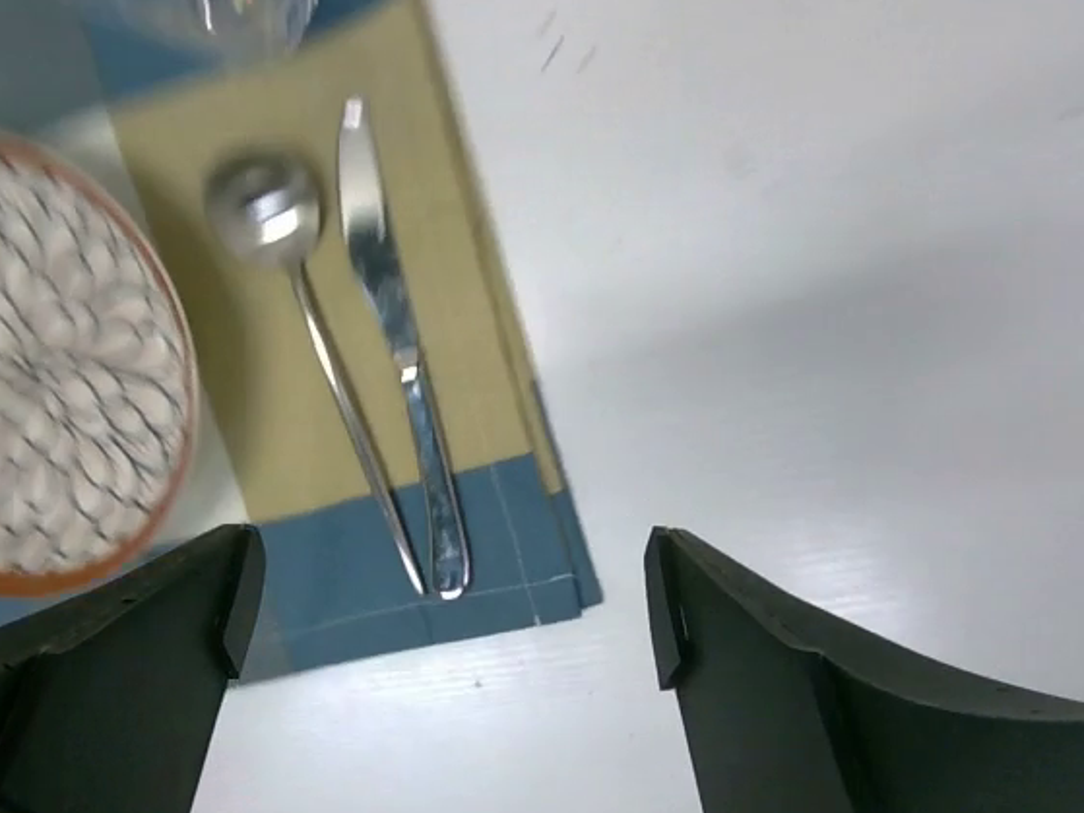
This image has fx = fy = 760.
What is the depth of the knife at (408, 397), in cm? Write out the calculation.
Real span ≈ 22.2 cm
Edge pixels: (343, 117), (455, 595)
Apparent span = √((455 - 343)² + (595 - 117)²) = 491 px
Depth = focal length · real span / apparent span = 760 · 22.2 / 491 = 34.4 cm
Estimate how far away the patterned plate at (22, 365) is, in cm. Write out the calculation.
Real span ≈ 21.2 cm
Edge pixels: (20, 140), (20, 594)
Apparent span = 594 - 140 = 454 px
Depth = focal length · real span / apparent span = 760 · 21.2 / 454 = 35.5 cm
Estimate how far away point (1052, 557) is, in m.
0.32
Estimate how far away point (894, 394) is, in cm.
31.2
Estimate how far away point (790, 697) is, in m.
0.09
